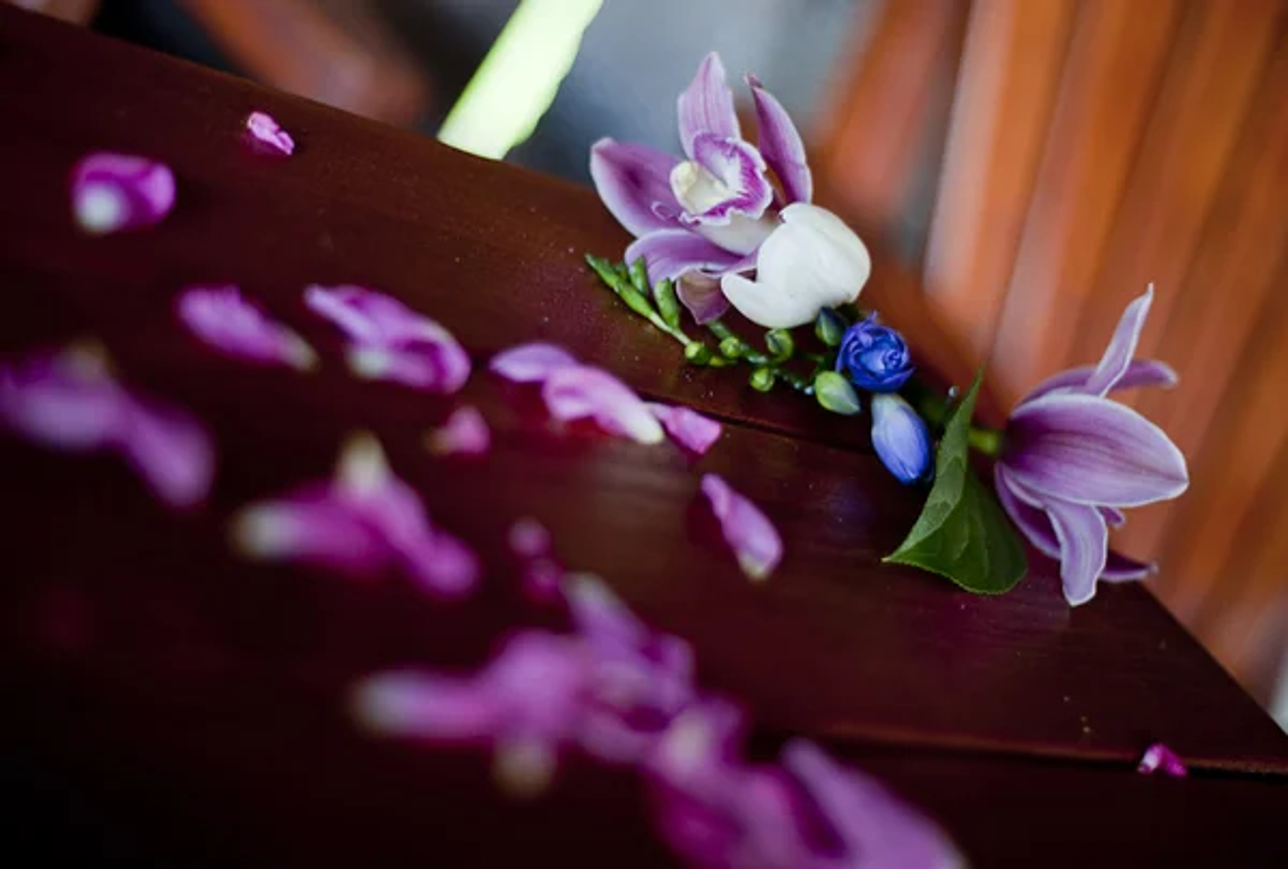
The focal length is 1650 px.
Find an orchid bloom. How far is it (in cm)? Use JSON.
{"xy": [1089, 462], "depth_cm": 49.8}
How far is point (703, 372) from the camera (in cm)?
51.5
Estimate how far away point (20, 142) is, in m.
0.443
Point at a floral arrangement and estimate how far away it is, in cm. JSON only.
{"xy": [818, 286], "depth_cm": 53.1}
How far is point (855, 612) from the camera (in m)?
0.444
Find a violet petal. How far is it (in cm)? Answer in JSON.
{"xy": [1091, 453], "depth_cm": 49.8}
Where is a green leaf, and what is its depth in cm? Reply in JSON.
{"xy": [962, 520], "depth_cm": 47.8}
